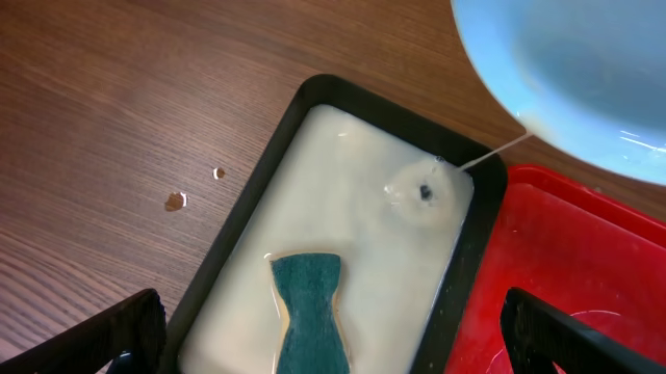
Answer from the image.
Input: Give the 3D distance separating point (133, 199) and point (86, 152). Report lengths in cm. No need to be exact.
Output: 6
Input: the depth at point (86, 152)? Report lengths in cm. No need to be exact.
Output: 29
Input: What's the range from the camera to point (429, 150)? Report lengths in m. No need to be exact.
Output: 0.31
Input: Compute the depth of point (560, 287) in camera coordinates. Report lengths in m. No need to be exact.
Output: 0.30
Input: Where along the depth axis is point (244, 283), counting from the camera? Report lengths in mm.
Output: 275
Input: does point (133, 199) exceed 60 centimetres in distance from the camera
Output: No.
